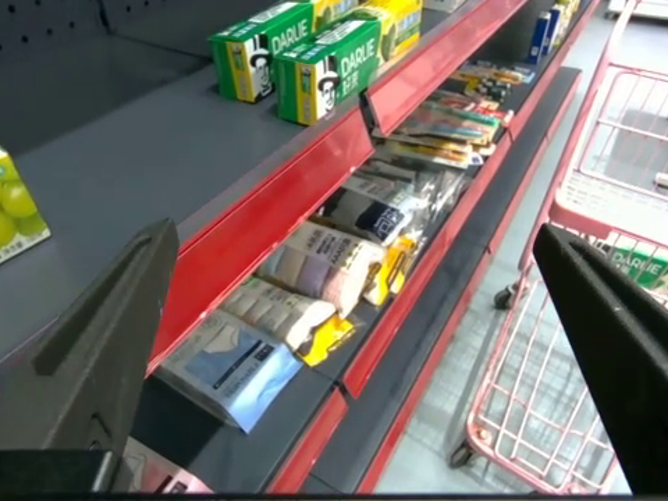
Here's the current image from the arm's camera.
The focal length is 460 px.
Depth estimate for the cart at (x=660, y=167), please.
about 199 cm
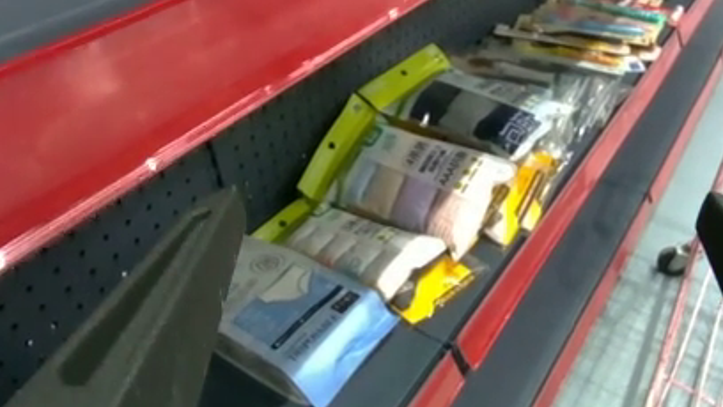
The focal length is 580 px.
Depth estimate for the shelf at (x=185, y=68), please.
about 18 cm
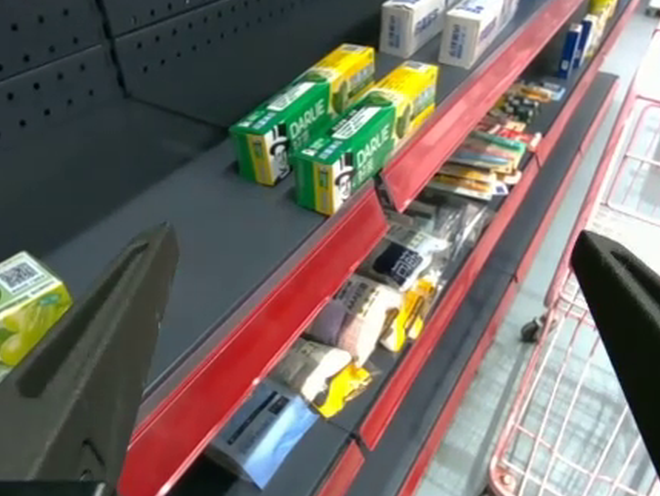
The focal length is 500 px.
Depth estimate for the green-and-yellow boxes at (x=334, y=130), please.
about 37 cm
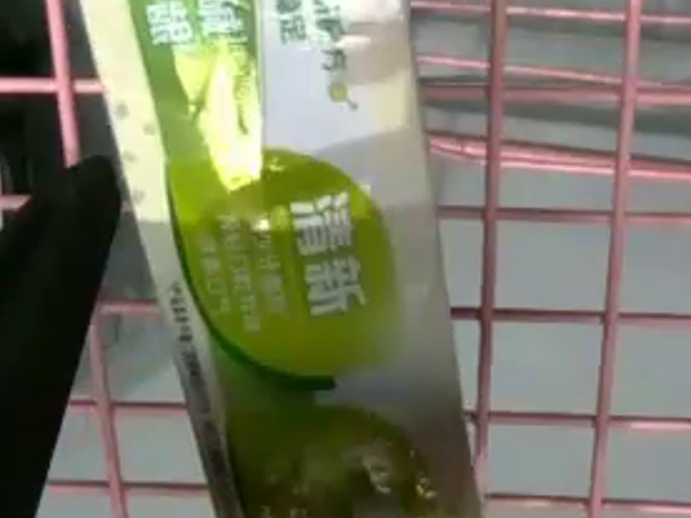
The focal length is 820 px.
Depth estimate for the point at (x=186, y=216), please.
about 11 cm
